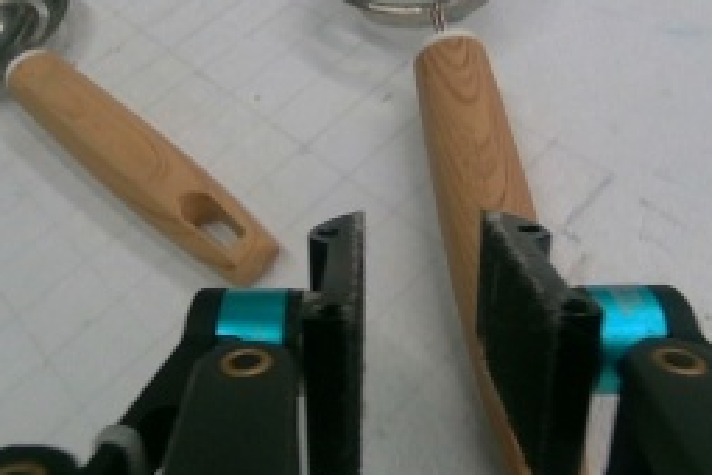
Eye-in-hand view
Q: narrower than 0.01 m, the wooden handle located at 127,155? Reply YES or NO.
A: NO
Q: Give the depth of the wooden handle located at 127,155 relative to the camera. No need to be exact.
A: Around 17 cm.
